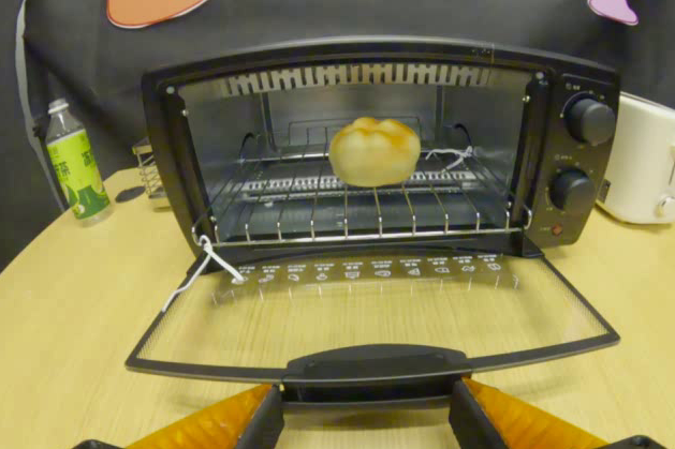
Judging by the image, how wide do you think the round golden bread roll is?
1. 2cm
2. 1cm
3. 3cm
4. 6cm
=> 4
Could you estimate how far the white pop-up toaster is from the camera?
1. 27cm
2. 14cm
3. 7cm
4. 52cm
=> 1
